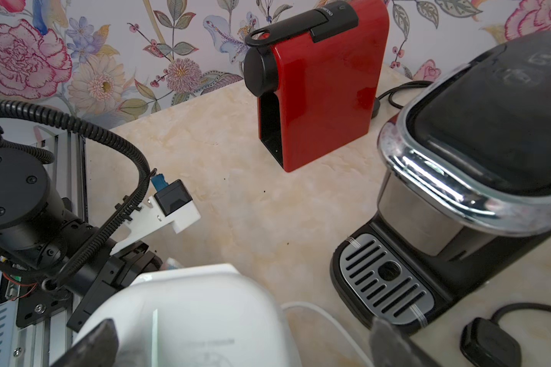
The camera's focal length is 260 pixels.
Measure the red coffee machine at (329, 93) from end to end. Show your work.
True span: about 21.4 cm
Edge pixels: (301, 13), (347, 142)
Span in pixels = sqrt((347 - 301)^2 + (142 - 13)^2) = 137 px
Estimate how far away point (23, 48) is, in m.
0.498
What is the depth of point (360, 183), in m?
0.410
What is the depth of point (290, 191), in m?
0.418
